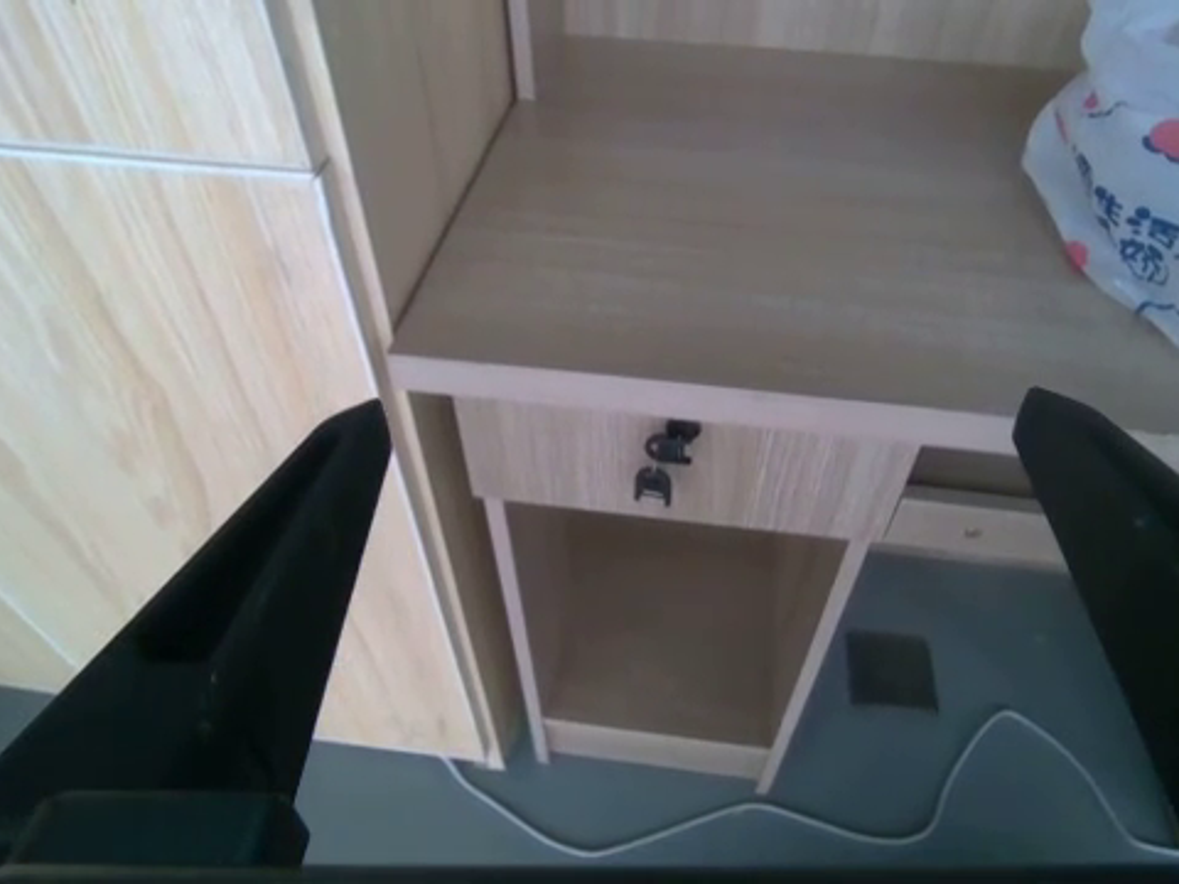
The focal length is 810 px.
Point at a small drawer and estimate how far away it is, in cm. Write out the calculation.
Pixel: (774, 480)
Edges: (465, 445), (897, 494)
Apparent span = sqrt((897 - 465)^2 + (494 - 445)^2) = 435 px
Actual span ≈ 26.4 cm
Distance from the camera = focal length * actual span / apparent span = 810 * 26.4 / 435 = 49.2 cm
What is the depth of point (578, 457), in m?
0.494
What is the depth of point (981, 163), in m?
0.574
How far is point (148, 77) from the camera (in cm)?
33.8
